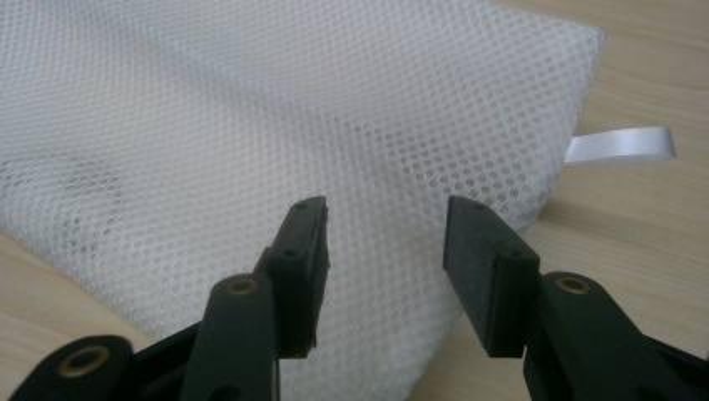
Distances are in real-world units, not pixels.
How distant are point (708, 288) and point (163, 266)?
21.8 cm

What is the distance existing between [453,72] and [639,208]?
0.332 feet

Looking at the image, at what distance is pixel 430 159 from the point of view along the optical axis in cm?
14.8

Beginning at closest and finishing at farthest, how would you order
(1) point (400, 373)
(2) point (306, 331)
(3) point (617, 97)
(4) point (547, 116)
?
(2) point (306, 331)
(1) point (400, 373)
(4) point (547, 116)
(3) point (617, 97)

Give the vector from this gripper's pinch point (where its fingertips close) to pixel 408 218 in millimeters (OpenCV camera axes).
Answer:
(11, 0, 19)

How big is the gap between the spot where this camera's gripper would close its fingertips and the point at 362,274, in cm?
1.9

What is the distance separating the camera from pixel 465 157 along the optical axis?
14.5cm

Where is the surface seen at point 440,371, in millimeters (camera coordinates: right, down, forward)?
(34, 66, 140)

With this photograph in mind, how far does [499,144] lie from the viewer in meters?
0.149

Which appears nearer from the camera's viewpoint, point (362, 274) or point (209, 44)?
point (362, 274)

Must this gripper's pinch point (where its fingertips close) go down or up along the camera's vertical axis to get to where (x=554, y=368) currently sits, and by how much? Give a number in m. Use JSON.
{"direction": "down", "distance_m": 0.022}

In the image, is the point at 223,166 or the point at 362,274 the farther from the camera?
the point at 223,166

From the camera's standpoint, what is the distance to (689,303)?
14.5 cm

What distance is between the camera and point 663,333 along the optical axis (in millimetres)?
142

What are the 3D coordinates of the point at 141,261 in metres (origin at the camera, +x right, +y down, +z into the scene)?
(-0.083, 0.024, 0.142)

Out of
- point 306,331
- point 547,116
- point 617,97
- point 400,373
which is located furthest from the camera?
point 617,97

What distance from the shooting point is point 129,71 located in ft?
0.606

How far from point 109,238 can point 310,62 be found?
4.69 inches

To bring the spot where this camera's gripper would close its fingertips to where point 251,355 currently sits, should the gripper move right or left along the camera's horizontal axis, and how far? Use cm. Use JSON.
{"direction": "left", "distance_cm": 2.4}

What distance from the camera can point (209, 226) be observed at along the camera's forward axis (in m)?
0.149

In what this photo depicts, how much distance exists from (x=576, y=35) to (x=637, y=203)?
79 millimetres

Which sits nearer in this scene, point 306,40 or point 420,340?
point 420,340

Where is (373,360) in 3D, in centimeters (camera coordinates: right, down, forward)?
(0.6, 4.6, 10.4)

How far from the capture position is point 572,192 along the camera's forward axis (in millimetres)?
163

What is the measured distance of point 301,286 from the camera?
7.1cm

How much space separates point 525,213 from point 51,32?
25.3cm

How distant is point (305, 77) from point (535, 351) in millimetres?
153
